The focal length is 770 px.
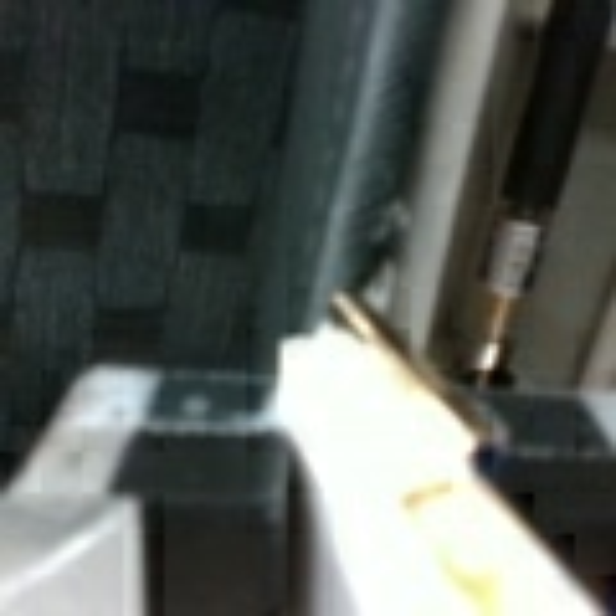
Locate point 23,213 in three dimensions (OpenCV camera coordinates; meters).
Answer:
(-0.140, -0.054, 0.354)

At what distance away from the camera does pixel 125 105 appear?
1.123ft

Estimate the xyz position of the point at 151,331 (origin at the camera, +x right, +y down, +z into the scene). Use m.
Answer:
(-0.097, -0.001, 0.414)

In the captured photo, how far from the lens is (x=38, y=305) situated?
1.256 feet

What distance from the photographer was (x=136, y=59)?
333 mm

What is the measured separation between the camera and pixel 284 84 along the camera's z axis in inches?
14.23

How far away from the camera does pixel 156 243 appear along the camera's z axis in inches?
15.17

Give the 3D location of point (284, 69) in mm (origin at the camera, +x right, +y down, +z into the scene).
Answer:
(-22, -120, 357)

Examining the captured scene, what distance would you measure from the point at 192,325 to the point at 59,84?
0.141 metres

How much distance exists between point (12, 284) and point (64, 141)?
7.6 cm

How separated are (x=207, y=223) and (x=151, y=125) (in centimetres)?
5.7

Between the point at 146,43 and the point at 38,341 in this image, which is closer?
the point at 146,43

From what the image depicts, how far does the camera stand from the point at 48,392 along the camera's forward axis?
415 mm

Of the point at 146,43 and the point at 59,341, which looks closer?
the point at 146,43

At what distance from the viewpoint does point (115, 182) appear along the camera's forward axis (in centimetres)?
36.0

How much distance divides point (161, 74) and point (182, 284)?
0.108m

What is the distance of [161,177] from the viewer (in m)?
0.367

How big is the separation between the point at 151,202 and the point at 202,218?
2.7cm

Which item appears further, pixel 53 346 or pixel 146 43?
pixel 53 346

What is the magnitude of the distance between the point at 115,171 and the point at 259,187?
0.069 meters

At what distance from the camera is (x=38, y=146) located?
0.340 meters
